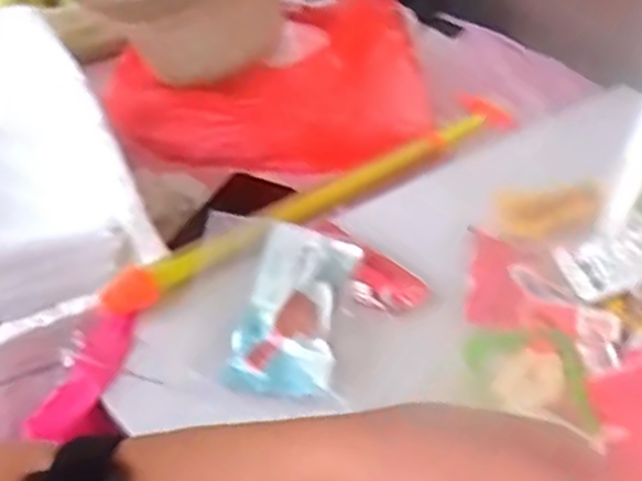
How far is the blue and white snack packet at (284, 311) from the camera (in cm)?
64.1
